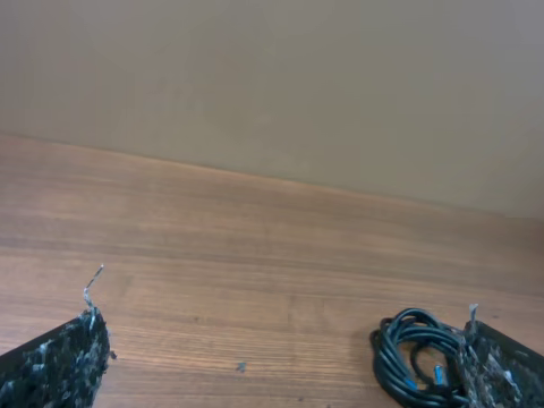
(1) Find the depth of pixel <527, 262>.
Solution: Close to 22.2 in.
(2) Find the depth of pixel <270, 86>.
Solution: Close to 22.4 in.
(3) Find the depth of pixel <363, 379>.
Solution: Close to 12.8 in.
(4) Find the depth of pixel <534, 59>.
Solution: Close to 22.0 in.
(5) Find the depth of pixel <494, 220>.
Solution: Close to 26.5 in.
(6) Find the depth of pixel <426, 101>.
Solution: Close to 23.2 in.
